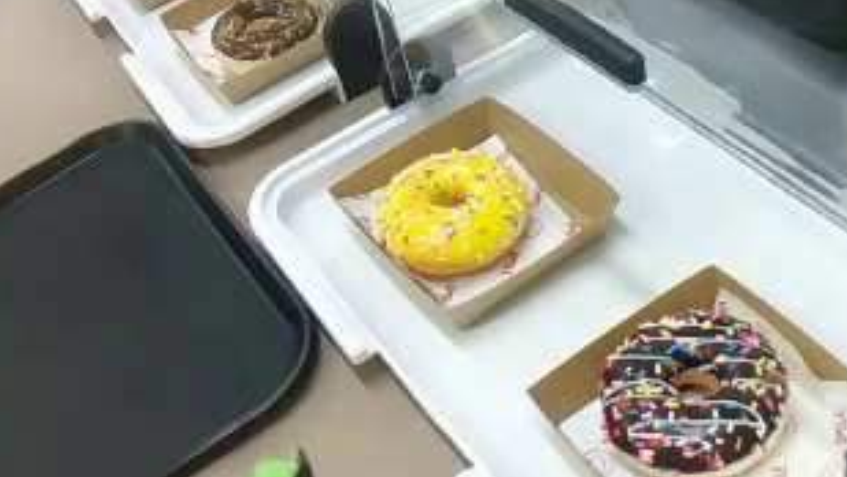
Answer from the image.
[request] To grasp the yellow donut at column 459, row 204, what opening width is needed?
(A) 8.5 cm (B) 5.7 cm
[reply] A
